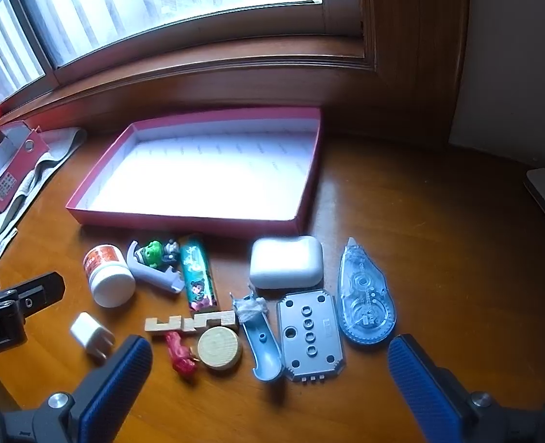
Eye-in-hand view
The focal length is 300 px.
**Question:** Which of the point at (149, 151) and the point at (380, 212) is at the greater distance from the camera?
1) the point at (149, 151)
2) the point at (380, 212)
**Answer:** 1)

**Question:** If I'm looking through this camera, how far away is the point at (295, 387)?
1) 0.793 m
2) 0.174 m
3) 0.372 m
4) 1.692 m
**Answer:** 2)

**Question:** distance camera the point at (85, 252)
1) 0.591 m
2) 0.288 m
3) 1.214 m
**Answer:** 2)

